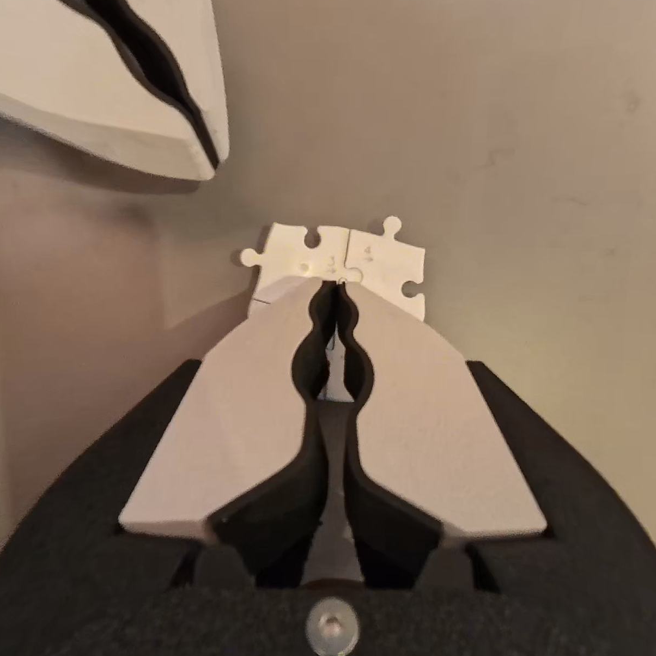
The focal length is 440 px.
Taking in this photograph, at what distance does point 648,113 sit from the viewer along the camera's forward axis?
0.495 feet

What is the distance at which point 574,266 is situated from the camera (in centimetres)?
15.0

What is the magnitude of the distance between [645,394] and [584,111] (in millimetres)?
101

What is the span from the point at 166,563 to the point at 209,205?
0.372 ft

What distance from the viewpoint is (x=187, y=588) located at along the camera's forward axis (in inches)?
2.33

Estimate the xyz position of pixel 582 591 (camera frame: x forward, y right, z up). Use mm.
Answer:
(56, 33, -34)

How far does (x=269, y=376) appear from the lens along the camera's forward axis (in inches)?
3.56

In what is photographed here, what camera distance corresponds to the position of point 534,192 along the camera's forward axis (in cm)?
15.0

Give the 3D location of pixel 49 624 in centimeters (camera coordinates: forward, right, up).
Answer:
(5.4, -3.3, -3.5)

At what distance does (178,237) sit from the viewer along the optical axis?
0.475 feet

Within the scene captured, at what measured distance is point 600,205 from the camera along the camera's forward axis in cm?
15.1

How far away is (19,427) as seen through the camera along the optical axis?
5.62 inches

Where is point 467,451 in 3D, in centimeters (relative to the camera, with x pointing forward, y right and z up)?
(7.4, 2.4, -2.1)

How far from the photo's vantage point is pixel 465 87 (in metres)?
0.15
